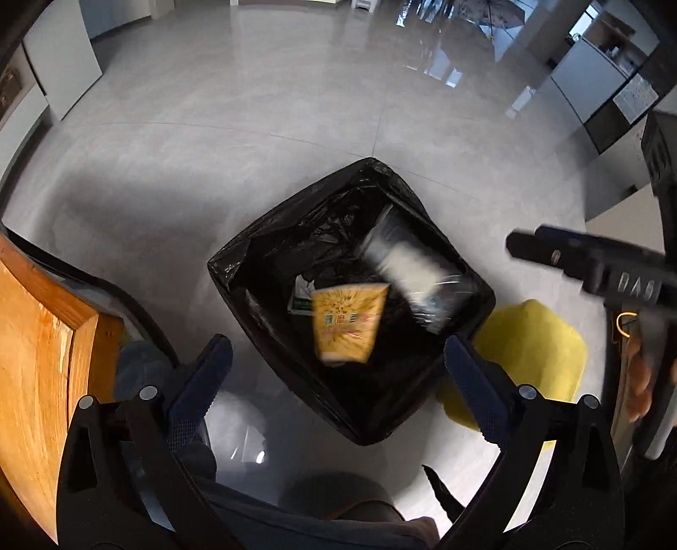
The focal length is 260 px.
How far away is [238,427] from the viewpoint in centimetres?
43.8

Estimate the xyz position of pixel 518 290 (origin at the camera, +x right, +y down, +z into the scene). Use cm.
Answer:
(51.1, 5.2, 61.8)

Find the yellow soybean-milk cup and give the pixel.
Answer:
(349, 324)

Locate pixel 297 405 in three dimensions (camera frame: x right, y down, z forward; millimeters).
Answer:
(-84, 269, 471)

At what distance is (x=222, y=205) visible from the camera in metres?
0.56

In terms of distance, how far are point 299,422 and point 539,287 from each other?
768 millimetres

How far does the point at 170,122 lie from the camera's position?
23.85 inches

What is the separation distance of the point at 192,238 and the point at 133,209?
0.23m

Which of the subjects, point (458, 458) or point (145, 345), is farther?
point (458, 458)

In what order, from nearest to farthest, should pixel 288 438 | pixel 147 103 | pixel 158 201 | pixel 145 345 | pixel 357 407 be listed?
pixel 357 407 < pixel 145 345 < pixel 288 438 < pixel 158 201 < pixel 147 103

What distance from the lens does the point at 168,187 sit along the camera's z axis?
1.799 feet

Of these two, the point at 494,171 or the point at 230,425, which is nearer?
the point at 230,425

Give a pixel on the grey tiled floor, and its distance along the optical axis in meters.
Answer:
[254,127], 0.634 meters

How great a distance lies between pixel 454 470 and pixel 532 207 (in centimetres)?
87.8

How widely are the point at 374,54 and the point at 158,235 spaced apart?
113.2 centimetres

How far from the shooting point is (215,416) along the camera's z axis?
43.5 centimetres

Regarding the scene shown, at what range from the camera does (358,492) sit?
42.8 cm

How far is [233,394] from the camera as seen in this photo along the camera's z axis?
17.97 inches

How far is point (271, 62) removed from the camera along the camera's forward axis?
2.453 ft
